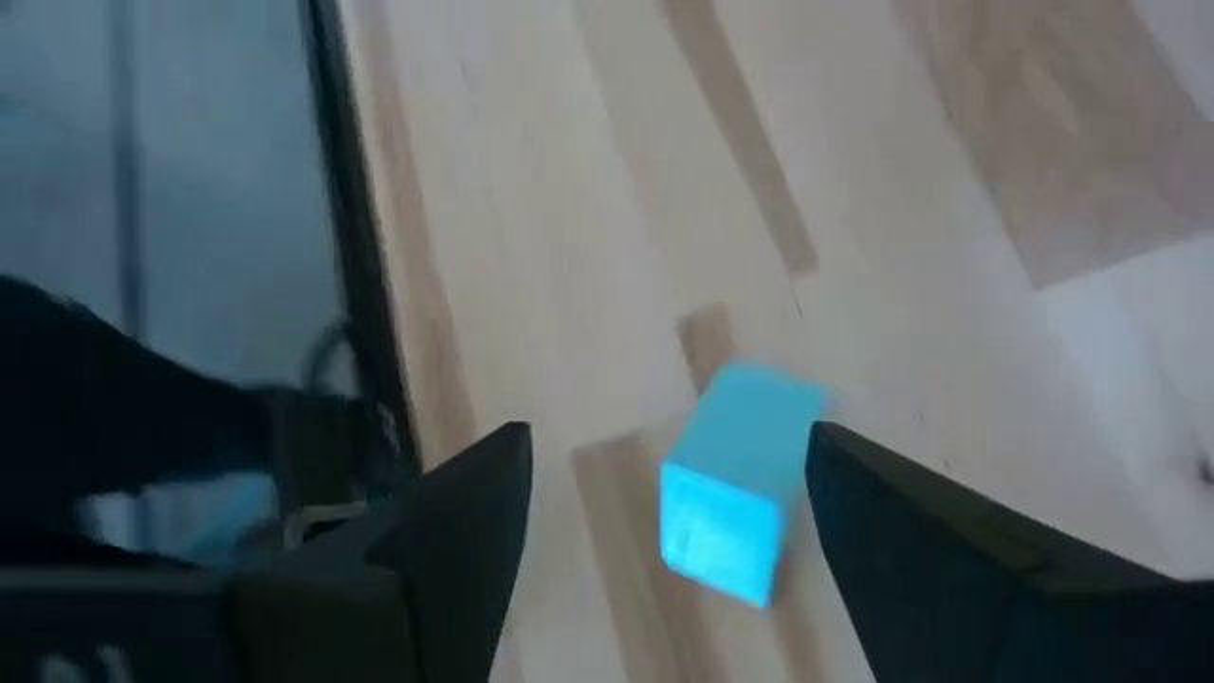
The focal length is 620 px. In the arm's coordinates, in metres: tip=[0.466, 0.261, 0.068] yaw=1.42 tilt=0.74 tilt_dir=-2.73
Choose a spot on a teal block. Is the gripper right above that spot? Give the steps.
Teal block: pixel (736, 482)
Where the gripper would land: (725, 459)
Offset right in the image: about 0.003 m
Offset up in the image: about -0.005 m
Image right, in the arm's axes = (cos(yaw), sin(yaw)) = (cos(1.42), sin(1.42)) = (0.150, 0.989)
Image up, in the arm's axes = (-sin(yaw), cos(yaw)) = (-0.989, 0.150)
Move = offset right * image right + offset up * image up = 0.003 * (0.150, 0.989) + (-0.005) * (-0.989, 0.150) = (0.005, 0.002) m
Target = tip + move = (0.466, 0.261) + (0.005, 0.002) = (0.471, 0.263) m
Length of the move = sqrt(0.005^2 + 0.002^2) = 0.005 m
Lined up (within 0.02 m)? 0.005 < 0.02, so yes
